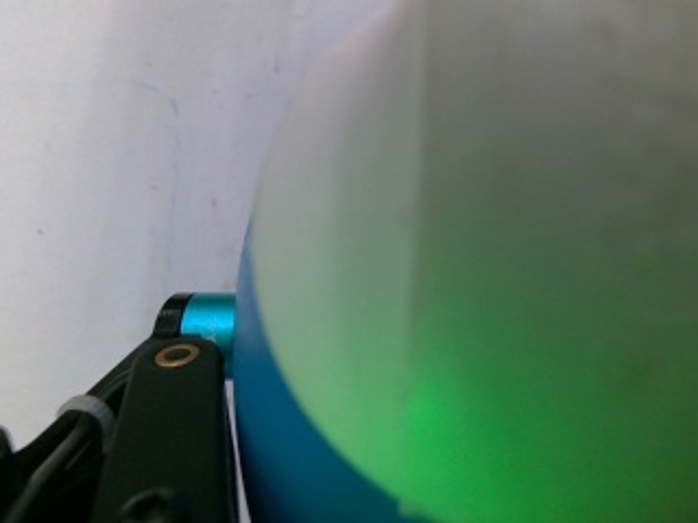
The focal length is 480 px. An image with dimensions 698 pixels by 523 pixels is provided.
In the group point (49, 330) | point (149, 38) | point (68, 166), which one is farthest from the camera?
point (149, 38)

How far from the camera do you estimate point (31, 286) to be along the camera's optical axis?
29.6 cm

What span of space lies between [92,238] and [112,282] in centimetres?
3.1

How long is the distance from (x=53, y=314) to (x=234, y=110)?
167mm

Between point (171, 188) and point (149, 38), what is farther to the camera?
point (149, 38)

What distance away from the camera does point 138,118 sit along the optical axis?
1.052 ft

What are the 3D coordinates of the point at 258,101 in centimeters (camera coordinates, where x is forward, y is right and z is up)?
(32.2, -6.0, 10.7)

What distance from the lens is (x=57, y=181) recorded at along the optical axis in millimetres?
311

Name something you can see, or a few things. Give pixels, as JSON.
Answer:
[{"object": "white cap", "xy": [583, 271]}]

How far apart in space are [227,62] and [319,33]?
66 mm

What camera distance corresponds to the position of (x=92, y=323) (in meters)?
0.290

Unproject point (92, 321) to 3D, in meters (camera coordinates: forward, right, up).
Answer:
(0.290, -0.150, -0.035)

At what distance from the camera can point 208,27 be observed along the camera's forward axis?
336 millimetres

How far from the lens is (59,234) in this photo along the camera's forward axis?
0.303 metres

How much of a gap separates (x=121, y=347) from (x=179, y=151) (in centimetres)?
12.7

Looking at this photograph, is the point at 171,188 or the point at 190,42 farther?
the point at 190,42

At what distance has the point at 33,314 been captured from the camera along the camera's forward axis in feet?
0.958

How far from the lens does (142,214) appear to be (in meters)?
0.305
